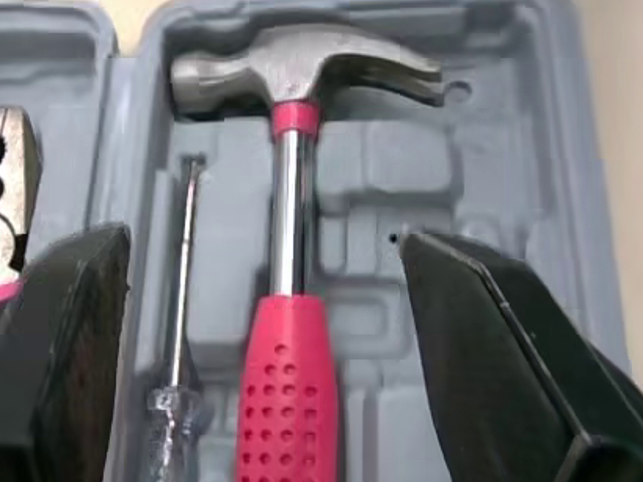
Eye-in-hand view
1. What does the thin metal shaft seen at x=292, y=225 measure across? Answer in centimeters.
1.0 centimetres
2. In the real world, how long is the thin metal shaft seen at x=292, y=225? Answer in centimeters.
4.2 centimetres
3. Give me the range from the camera to the hammer seen at x=292, y=62. Answer in centimeters.
16.1 centimetres
